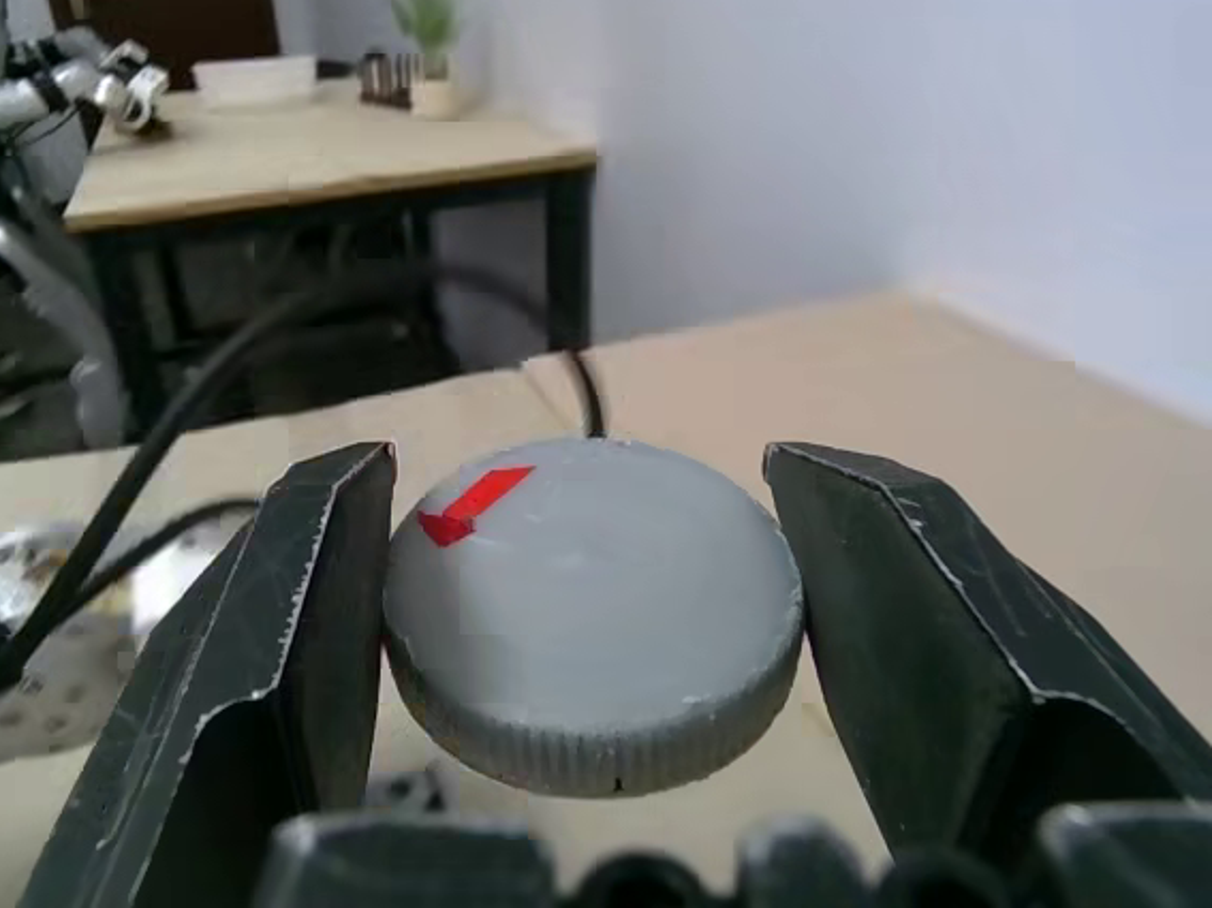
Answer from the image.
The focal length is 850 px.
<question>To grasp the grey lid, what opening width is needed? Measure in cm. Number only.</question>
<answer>4.3</answer>
